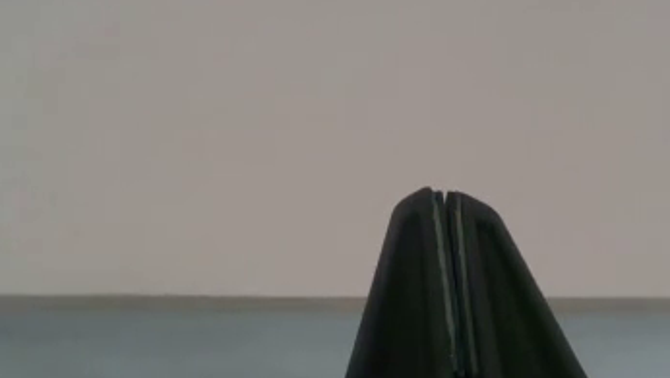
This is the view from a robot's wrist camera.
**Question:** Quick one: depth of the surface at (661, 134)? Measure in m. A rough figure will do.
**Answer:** About 0.43m

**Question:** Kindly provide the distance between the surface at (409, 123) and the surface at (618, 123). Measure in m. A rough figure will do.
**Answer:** About 0.15m

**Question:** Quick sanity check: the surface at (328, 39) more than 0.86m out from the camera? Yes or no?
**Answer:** No

